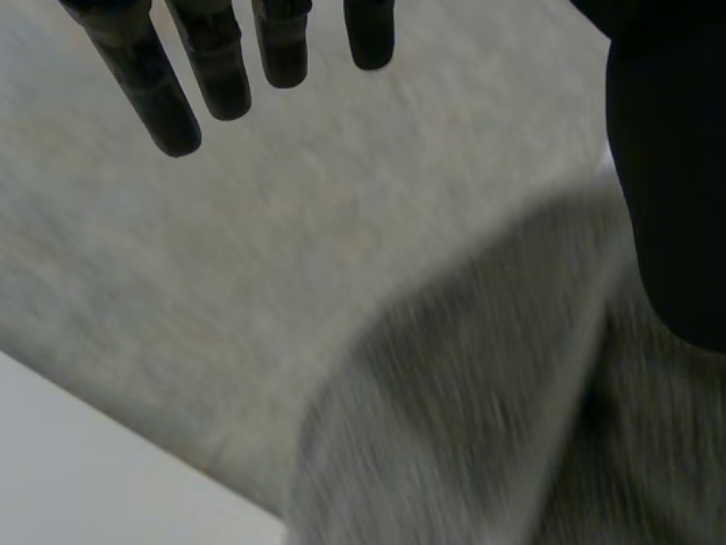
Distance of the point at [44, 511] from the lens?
~37.1 cm
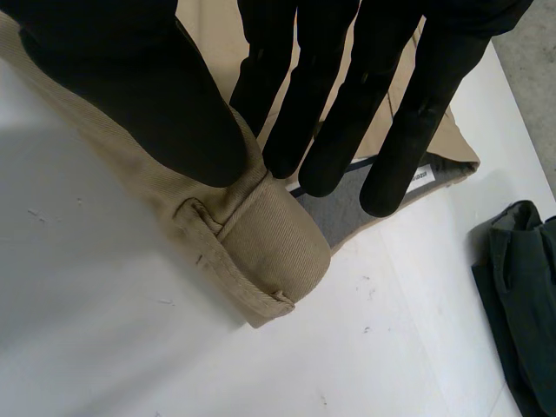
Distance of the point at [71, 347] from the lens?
~12.8 cm
